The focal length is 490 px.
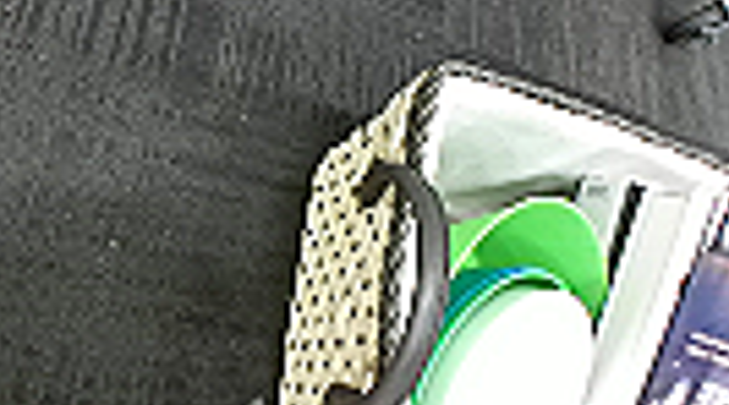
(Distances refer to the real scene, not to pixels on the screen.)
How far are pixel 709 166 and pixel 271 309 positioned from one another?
0.367 metres

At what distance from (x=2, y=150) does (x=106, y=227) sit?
0.087 meters

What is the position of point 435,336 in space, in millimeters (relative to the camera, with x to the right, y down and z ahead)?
(28, 54, 199)

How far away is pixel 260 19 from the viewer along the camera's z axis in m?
0.457

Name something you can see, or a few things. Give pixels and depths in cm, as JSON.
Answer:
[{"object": "rack castor", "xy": [726, 8], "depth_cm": 75.2}, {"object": "dark grey carpet floor", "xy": [73, 194], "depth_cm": 33.7}, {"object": "cream woven basket", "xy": [342, 287], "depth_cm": 30.8}]

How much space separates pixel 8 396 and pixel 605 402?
0.393 meters

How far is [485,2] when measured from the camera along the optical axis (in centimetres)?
62.5

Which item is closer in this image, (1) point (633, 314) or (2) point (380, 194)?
(2) point (380, 194)

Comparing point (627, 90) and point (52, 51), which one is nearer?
point (52, 51)

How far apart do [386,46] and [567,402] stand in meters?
0.370

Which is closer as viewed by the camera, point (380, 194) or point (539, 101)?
point (380, 194)

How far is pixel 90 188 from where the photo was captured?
1.127 ft

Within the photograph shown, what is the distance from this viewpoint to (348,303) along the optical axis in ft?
0.965

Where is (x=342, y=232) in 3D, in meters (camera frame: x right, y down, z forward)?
(-0.015, 0.021, 0.333)

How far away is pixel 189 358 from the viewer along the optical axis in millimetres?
345

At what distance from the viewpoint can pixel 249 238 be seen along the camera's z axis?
0.393m

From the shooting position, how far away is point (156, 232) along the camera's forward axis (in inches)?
14.10

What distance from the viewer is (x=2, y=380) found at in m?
0.287
